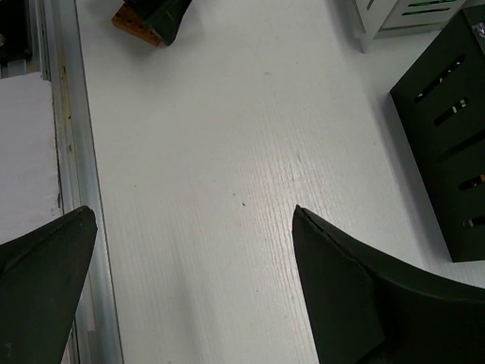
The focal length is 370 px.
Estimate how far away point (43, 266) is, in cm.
10.3
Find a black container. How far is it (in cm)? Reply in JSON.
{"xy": [451, 98], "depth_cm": 30.9}
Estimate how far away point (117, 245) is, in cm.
36.5
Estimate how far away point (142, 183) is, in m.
0.38
